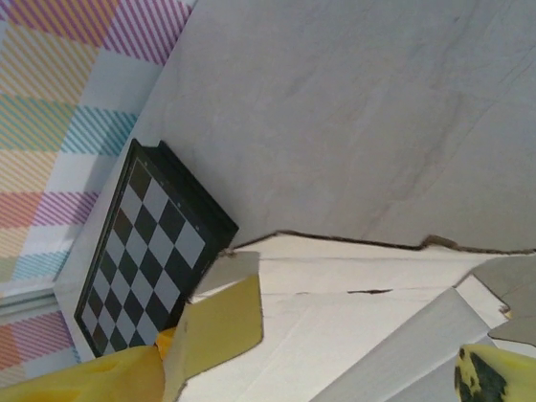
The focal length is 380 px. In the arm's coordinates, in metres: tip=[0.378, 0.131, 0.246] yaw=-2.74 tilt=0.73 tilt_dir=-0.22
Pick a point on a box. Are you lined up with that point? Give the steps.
Box: at (316, 338)
Going straight down, the gripper lands at: (438, 284)
Error right in the picture ≈ -0.055 m
Error up in the picture ≈ -0.031 m
Picture right, in the arm's axes = (cos(yaw), sin(yaw)) = (cos(-2.74), sin(-2.74)) = (-0.920, -0.391)
Picture up, in the arm's axes = (-sin(yaw), cos(yaw)) = (0.391, -0.920)
Move = error right × picture right + error up × picture up = -0.055 × (-0.920, -0.391) + (-0.031) × (0.391, -0.920) = (0.038, 0.050) m
New position = tip + move = (0.378, 0.131) + (0.038, 0.050) = (0.416, 0.181) m
Length of the move = √(0.038² + 0.050²) = 0.063 m
Lined up (within 0.02 m)? 0.063 ≥ 0.02, so no
